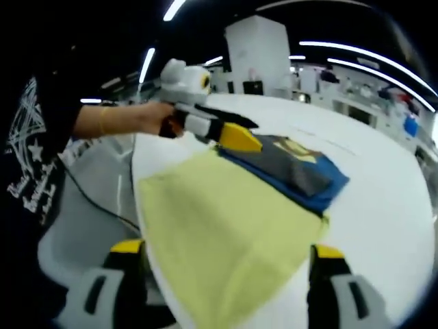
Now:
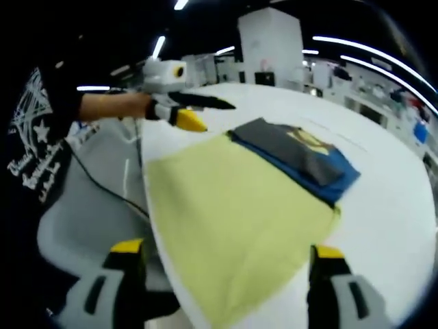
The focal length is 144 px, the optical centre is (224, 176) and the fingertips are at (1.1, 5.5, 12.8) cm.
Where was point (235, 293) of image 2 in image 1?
[227, 301]
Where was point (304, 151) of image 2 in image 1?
[291, 160]
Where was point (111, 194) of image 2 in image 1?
[105, 211]
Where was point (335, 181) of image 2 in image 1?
[323, 190]
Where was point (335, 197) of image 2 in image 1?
[323, 206]
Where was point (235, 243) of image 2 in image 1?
[225, 255]
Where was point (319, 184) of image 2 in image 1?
[307, 195]
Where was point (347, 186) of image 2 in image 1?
[335, 194]
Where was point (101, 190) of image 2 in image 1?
[95, 207]
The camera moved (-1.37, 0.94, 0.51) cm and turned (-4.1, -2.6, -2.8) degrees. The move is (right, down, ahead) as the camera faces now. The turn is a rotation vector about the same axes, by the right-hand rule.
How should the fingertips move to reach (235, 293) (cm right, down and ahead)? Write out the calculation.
Same point in image 1: (227, 301)
Lens distortion: too large to triangulate
Estimated depth ≈ 12.3 cm
Right of the camera ≈ 1.2 cm
Down from the camera ≈ 13.1 cm
From the fingertips = (right, down, depth) − fingertips = (1.2, 13.1, 12.3) − (1.1, 5.5, 12.8) = (0.1, 7.6, -0.5) cm
Would the fingertips close on that exact spot? no
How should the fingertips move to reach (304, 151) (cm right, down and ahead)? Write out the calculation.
Same point in image 1: (291, 160)
Lens distortion: too large to triangulate
Estimated depth ≈ 28.7 cm
Right of the camera ≈ 18.2 cm
Down from the camera ≈ -5.8 cm
From the fingertips = (right, down, depth) − fingertips = (18.2, -5.8, 28.7) − (1.1, 5.5, 12.8) = (17.1, -11.3, 15.9) cm
Would the fingertips close on that exact spot? no
